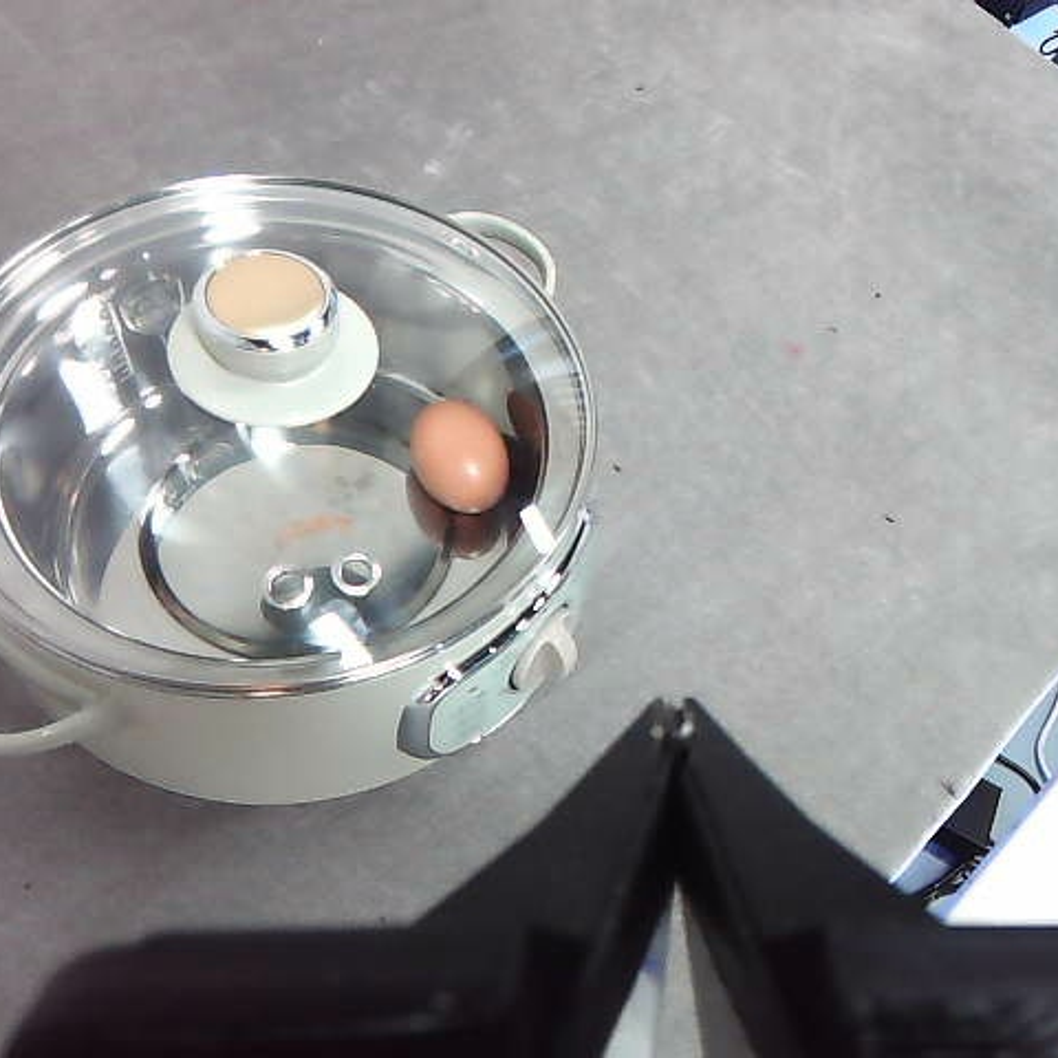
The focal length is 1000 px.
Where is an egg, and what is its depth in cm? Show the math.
Position in the image: (459, 446)
Endpoints: (459, 402), (459, 512)
Span in the image = 512 - 402 = 110 px
Real span ≈ 5.3 cm
Depth = focal length · real span / span in the image = 1000 · 5.3 / 110 = 48.2 cm
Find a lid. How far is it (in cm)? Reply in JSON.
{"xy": [199, 375], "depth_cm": 34.7}
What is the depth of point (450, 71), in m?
0.72
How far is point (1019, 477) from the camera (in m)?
0.63
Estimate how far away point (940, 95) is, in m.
0.83
